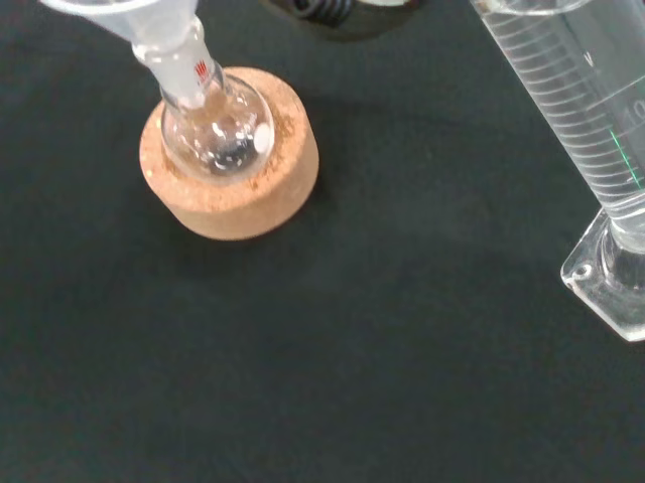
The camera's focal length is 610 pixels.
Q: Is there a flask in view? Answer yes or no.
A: Yes
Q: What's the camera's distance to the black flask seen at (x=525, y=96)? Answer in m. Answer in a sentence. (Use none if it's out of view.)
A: none
